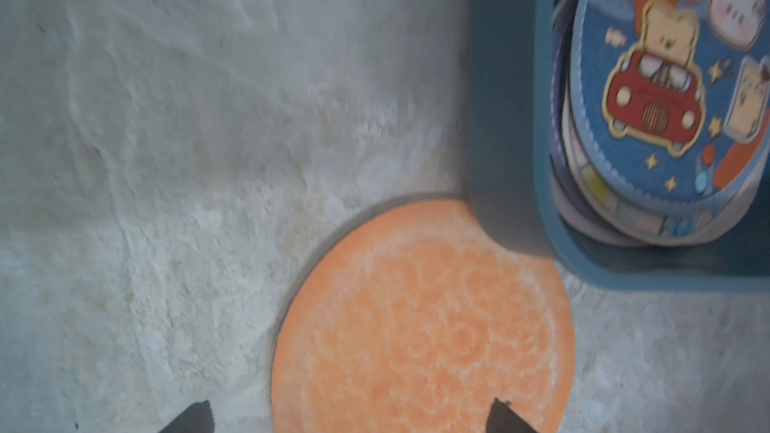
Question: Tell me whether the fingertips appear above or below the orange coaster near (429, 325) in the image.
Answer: Below.

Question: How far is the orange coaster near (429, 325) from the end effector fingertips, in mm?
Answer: Roughly 114 millimetres.

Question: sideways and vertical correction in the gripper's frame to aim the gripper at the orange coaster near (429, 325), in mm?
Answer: 50 millimetres to the right, 51 millimetres down.

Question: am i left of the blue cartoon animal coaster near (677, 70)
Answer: Yes.

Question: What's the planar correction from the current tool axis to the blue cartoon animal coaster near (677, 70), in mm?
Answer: 197 millimetres to the right, 90 millimetres up.

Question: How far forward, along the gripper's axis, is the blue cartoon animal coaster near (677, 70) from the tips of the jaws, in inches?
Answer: Roughly 5.7 inches.

